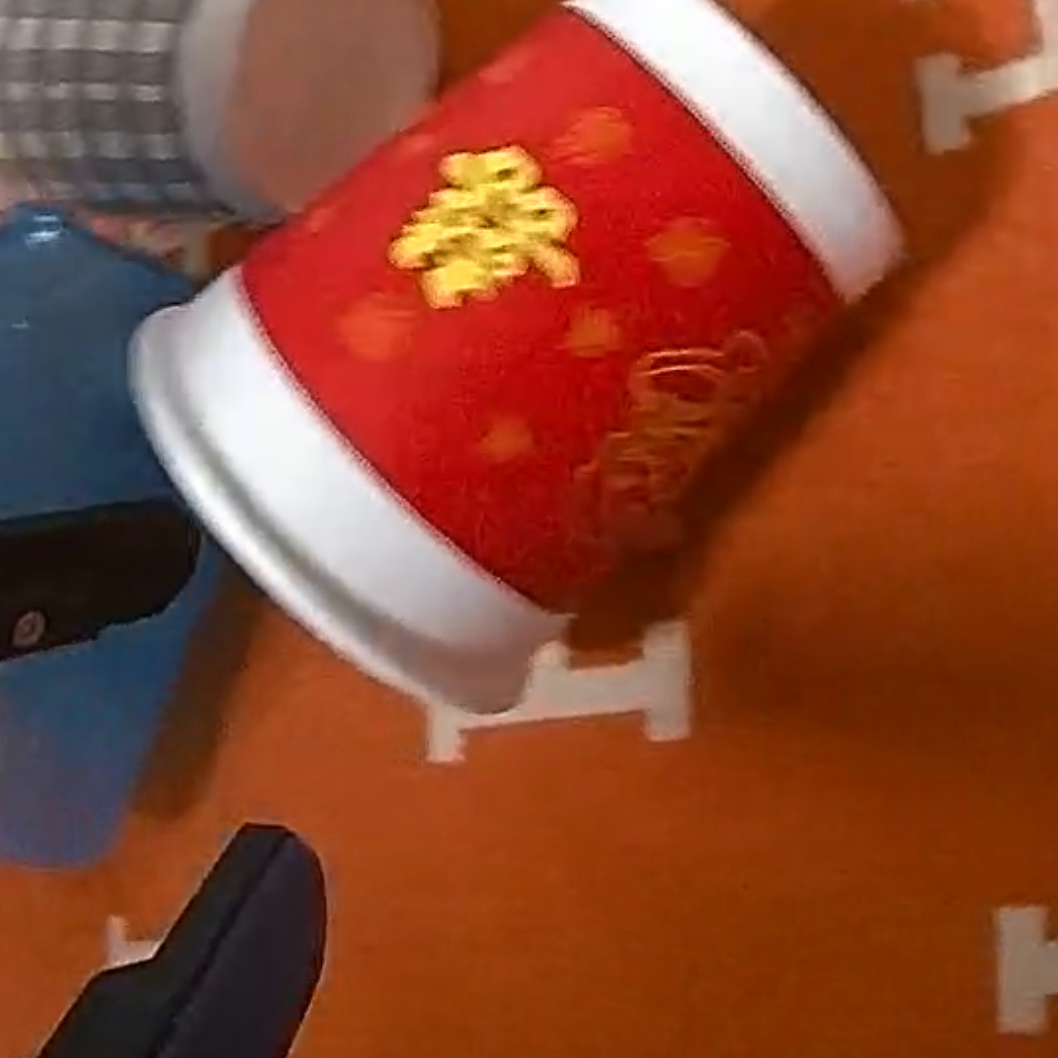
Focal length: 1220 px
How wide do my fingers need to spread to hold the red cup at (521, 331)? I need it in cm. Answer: Approximately 5.8 cm.
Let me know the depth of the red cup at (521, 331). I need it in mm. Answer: The camera is 131 mm from the red cup at (521, 331).
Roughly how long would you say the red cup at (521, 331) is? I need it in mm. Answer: I make the red cup at (521, 331) about 84 mm.
